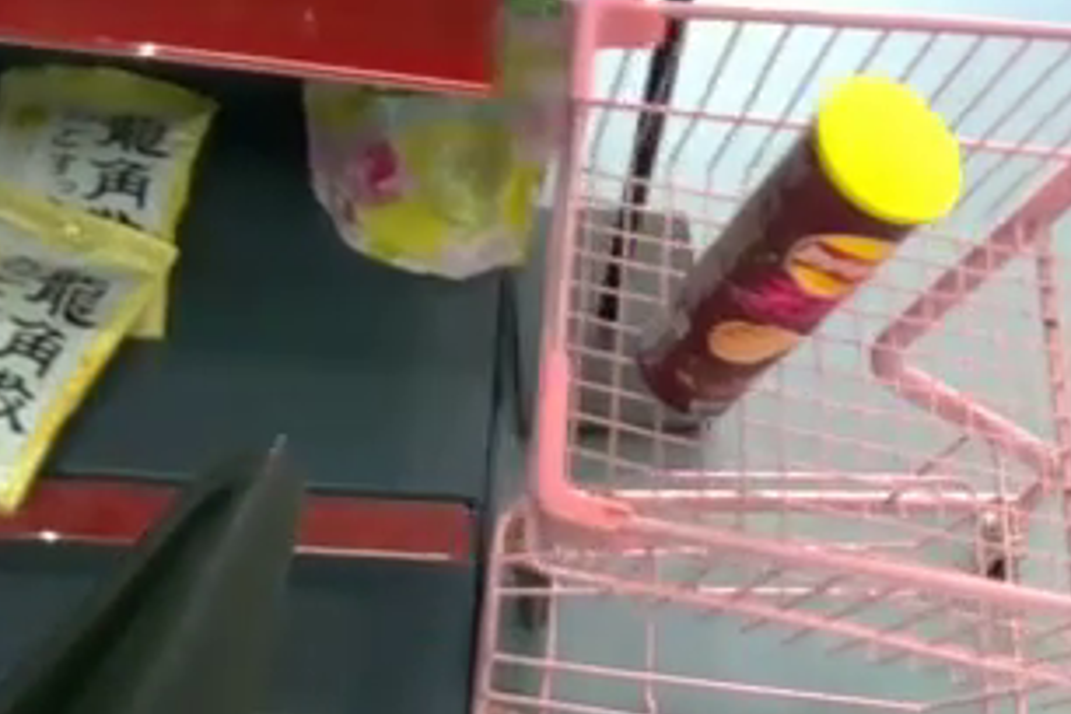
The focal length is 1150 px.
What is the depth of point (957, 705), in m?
1.174
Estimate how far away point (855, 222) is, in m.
0.479
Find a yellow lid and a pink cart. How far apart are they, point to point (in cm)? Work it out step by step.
Yellow lid: at (887, 148), depth ≈ 47.6 cm
Pink cart: at (733, 656), depth ≈ 118.3 cm
Offset in the image plane ≈ 29.3 cm
Depth offset = 118.3 - 47.6 = 70.7 cm
Straight-line distance = √(offset in the image plane² + depth offset²) = √(29.3² + 70.7²) = 76.5 cm
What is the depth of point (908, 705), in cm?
120.5
